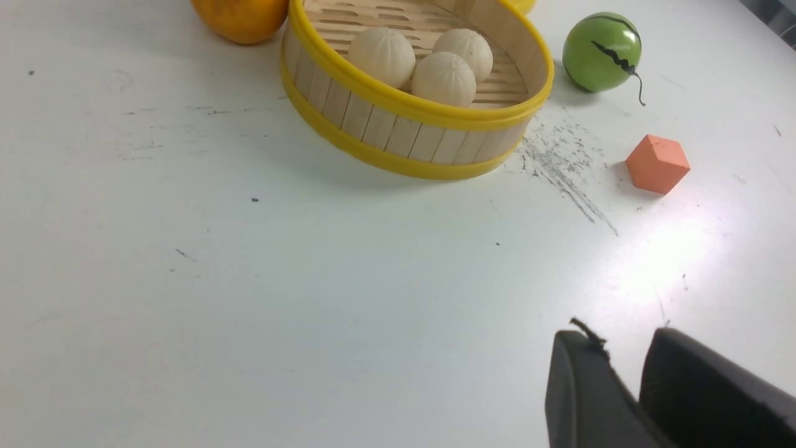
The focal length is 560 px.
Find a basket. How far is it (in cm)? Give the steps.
Pixel: (424, 139)
Edge pixels: (285, 89), (550, 89)
Span in the image = 550 - 285 = 265 px
True span ≈ 21.3 cm
Distance from the camera = focal length * true span / span in the image = 560 * 21.3 / 265 = 45.0 cm
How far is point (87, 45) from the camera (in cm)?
42.2
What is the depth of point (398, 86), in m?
0.44
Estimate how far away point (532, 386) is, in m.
0.36
